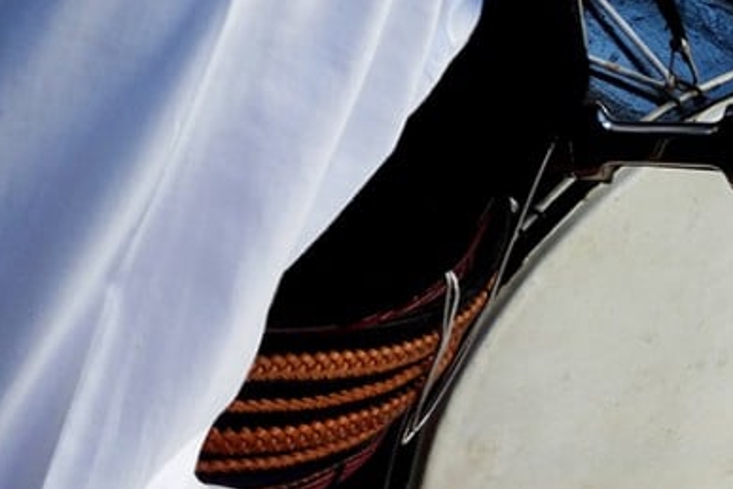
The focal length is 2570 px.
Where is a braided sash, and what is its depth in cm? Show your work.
Location: (338, 391)
Edge pixels: (209, 482), (504, 220)
Span in pixels = sqrt((504 - 209)**2 + (482 - 220)**2) = 395 px
Actual span ~ 23.7 cm
Distance from the camera = focal length * actual span / span in pixels = 2570 * 23.7 / 395 = 154.2 cm
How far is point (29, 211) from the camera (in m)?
1.16
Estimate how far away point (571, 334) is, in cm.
180.7
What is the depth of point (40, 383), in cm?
118.9
